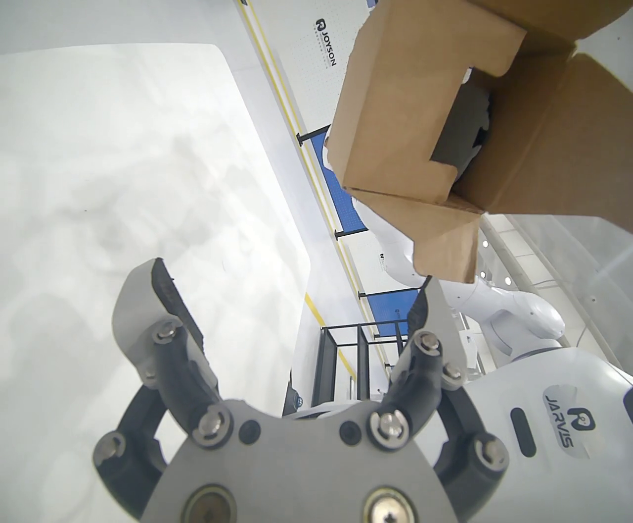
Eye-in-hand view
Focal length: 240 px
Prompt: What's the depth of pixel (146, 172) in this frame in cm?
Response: about 26.8 cm

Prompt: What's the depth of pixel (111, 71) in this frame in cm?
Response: about 23.9 cm

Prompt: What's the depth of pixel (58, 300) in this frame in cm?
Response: about 17.4 cm

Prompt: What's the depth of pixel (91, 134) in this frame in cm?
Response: about 21.5 cm

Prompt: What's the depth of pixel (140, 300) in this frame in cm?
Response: about 8.1 cm

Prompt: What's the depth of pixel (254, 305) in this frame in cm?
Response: about 43.9 cm

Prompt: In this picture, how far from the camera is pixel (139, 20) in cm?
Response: about 100.0 cm

